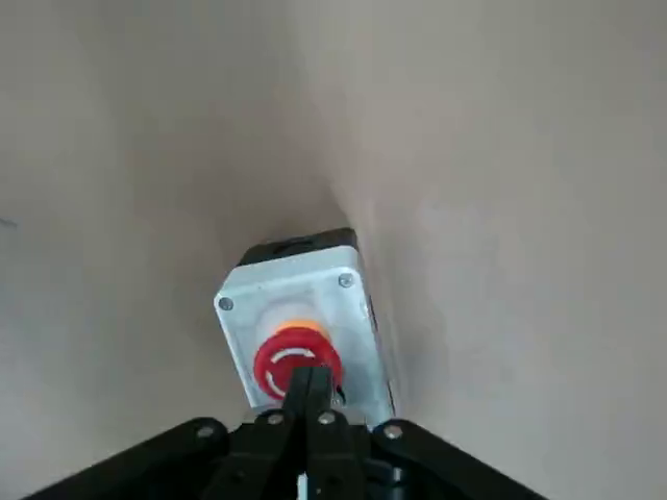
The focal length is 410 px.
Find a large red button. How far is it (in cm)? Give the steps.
Location: (296, 357)
Edges: (254, 367), (338, 353)
Size in the image = √((338 − 254)² + (367 − 353)²) = 85 px
Actual size ≈ 3.7 cm
Depth = focal length × actual size / size in the image = 410 × 3.7 / 85 = 17.8 cm
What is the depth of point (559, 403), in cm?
28.6
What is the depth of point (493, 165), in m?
0.231
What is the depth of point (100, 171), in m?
0.238
